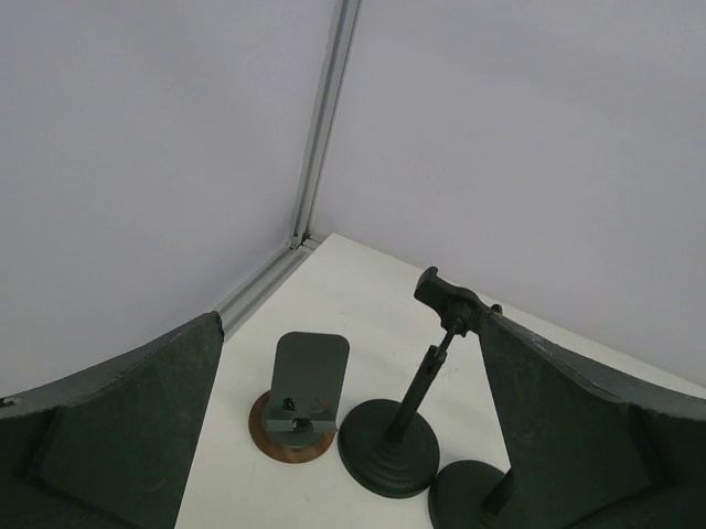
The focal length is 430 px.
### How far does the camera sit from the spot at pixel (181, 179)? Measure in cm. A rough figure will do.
The depth is 44cm.

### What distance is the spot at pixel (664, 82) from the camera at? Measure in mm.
About 551mm.

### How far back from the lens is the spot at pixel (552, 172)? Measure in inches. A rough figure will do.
About 26in.

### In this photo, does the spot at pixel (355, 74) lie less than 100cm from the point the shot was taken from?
Yes.

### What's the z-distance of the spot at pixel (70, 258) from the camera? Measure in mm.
348mm, roughly.

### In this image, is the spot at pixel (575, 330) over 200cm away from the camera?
No.

